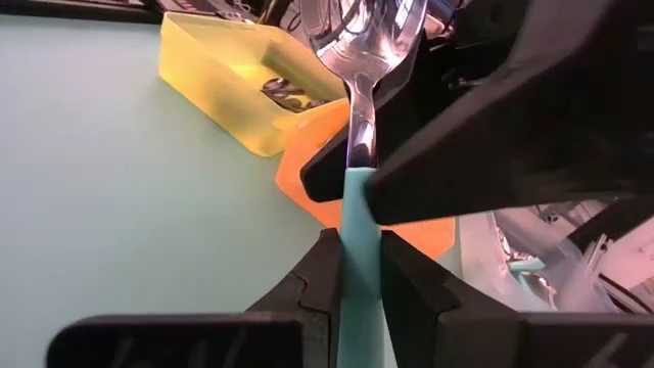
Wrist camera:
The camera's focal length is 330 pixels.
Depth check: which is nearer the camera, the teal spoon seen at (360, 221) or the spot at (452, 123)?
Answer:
the spot at (452, 123)
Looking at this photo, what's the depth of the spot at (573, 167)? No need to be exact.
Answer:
approx. 8 cm
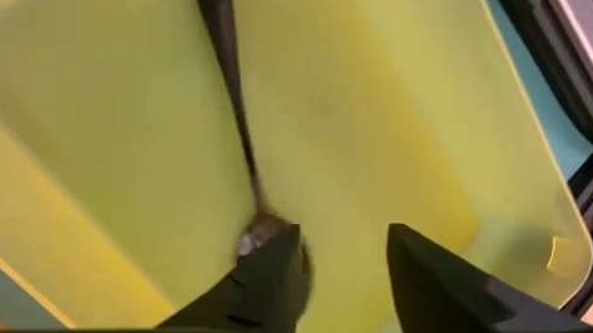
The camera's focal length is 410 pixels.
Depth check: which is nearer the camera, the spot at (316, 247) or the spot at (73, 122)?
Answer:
the spot at (73, 122)
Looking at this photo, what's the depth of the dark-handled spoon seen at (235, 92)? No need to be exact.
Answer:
approx. 19 cm
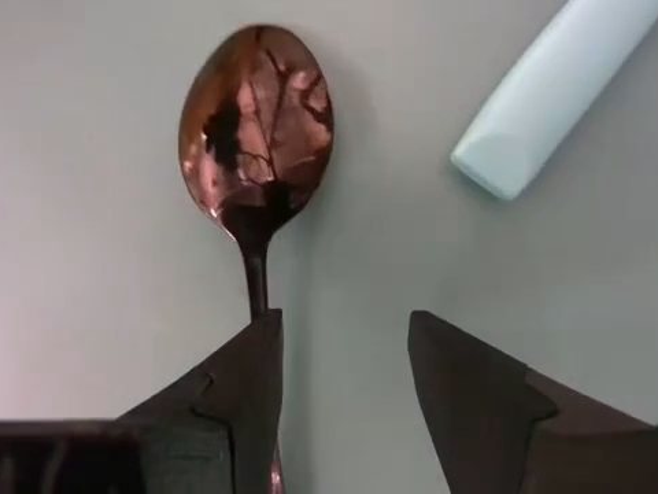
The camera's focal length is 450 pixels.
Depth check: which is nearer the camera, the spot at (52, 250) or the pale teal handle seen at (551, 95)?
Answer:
the pale teal handle seen at (551, 95)
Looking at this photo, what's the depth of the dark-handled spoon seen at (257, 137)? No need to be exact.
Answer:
approx. 11 cm
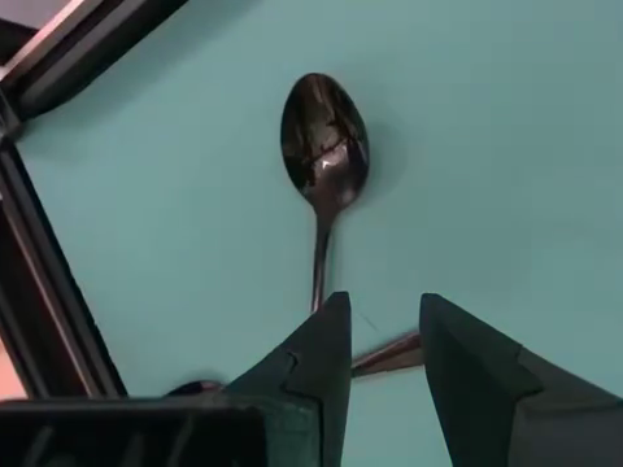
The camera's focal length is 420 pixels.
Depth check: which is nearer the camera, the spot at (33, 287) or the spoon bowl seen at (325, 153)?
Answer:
the spoon bowl seen at (325, 153)
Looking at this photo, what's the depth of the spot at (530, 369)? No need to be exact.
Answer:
approx. 6 cm
